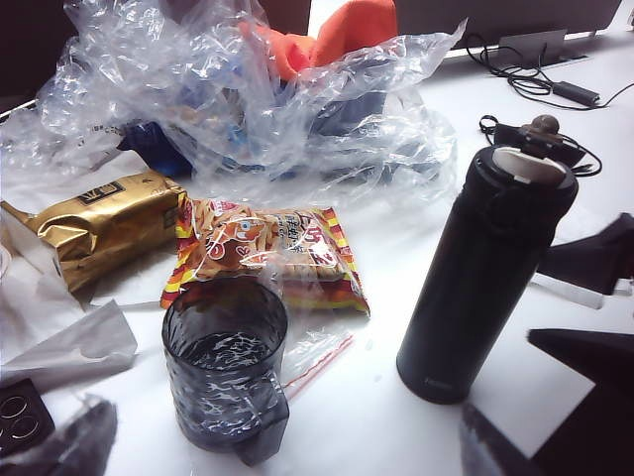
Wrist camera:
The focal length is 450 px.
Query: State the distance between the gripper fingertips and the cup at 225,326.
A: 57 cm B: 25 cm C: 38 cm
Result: B
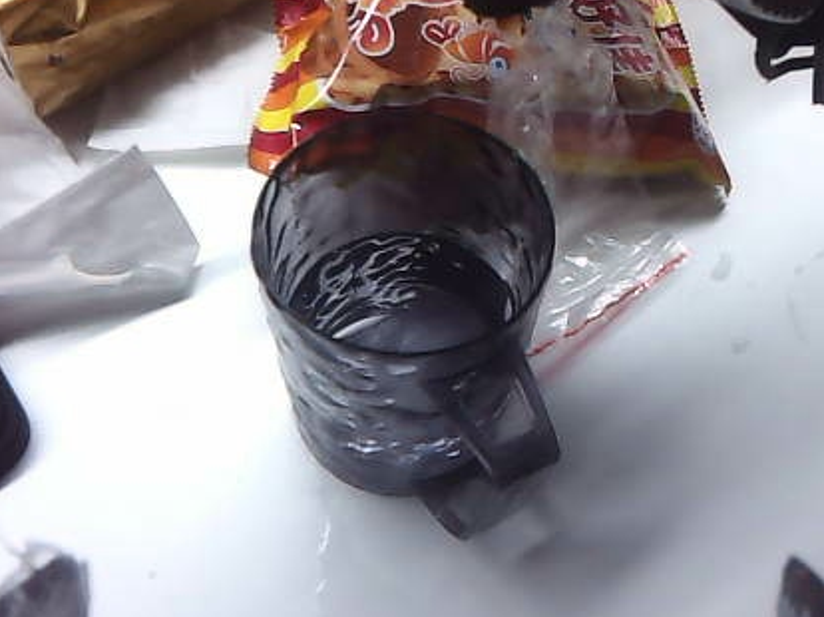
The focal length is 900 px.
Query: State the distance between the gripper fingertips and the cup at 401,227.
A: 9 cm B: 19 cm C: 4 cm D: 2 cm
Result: B
